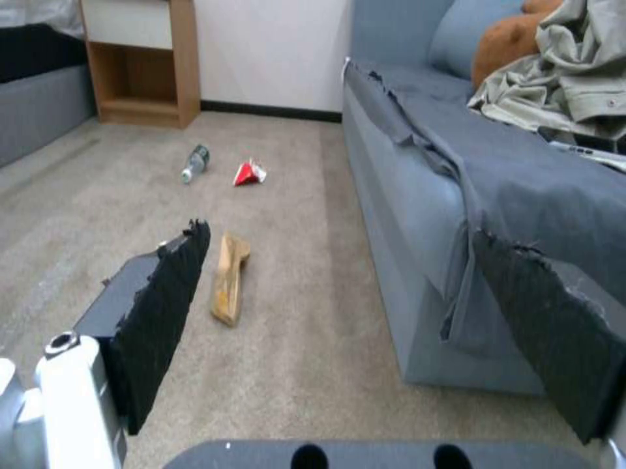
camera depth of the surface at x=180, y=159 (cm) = 127
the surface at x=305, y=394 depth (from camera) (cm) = 54
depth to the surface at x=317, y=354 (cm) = 61
